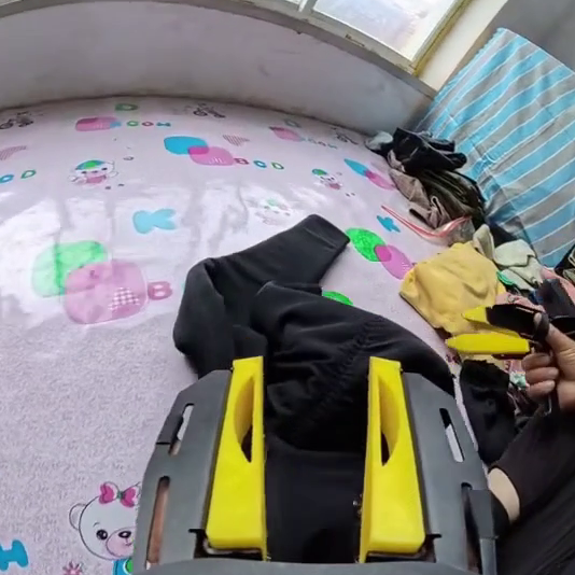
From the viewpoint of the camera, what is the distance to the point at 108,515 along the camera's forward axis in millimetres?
247

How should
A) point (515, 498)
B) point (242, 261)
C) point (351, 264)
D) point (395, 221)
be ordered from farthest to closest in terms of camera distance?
point (395, 221) > point (351, 264) > point (242, 261) > point (515, 498)

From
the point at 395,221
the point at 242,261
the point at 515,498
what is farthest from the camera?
the point at 395,221

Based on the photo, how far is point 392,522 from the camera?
5.1 cm

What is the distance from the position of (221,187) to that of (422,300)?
581mm

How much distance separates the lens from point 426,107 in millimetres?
1616

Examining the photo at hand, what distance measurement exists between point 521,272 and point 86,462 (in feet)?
4.607

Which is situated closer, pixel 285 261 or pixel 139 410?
pixel 139 410

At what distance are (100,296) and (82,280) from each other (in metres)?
0.053

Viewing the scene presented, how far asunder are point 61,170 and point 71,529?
0.790 m

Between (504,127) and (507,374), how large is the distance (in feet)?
4.301

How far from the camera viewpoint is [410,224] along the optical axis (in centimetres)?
105.9

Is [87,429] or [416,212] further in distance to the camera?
[416,212]

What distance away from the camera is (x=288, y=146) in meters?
1.131

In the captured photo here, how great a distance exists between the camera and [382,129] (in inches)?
68.16

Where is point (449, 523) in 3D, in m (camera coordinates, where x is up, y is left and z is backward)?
(-0.053, -0.038, -0.049)

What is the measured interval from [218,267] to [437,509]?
0.479 metres

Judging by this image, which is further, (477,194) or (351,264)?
(477,194)

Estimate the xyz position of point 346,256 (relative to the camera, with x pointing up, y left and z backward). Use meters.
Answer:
(0.079, -0.143, -0.753)

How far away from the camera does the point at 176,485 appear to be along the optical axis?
0.207 ft

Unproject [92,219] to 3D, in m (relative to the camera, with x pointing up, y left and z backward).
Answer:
(0.161, 0.401, -0.565)

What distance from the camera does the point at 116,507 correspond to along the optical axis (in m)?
0.257

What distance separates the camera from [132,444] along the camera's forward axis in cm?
31.8
